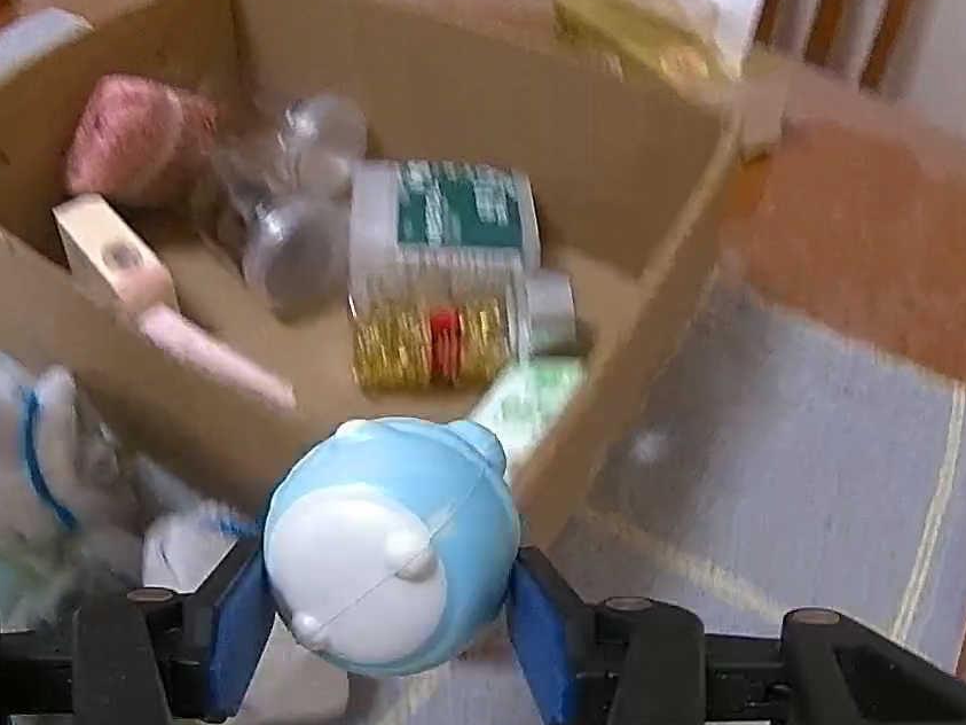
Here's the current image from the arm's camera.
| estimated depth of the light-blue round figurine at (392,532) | 110 mm |
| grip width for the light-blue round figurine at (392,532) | 36 mm |
